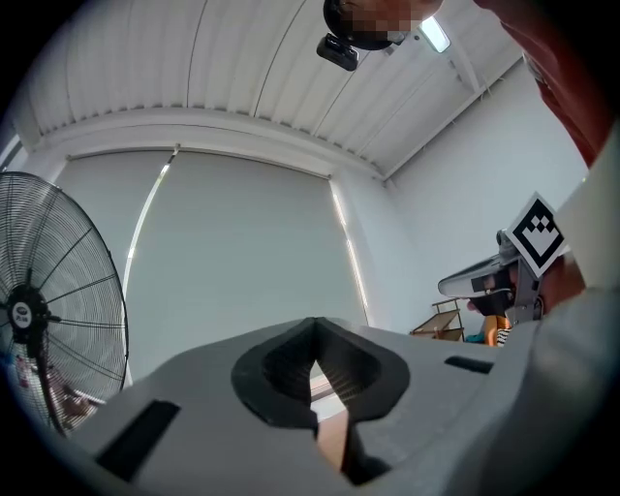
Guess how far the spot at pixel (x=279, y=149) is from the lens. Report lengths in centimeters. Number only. 133.0
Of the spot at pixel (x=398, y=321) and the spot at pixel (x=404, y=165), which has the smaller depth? spot at pixel (x=398, y=321)
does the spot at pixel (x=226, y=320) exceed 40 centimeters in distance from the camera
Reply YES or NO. YES.
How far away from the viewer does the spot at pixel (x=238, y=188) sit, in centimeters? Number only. 111.8
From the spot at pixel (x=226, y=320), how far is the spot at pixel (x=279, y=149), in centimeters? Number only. 155.9
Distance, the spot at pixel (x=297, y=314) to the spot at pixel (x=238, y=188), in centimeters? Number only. 110.0
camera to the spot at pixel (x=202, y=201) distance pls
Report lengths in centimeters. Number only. 92.6
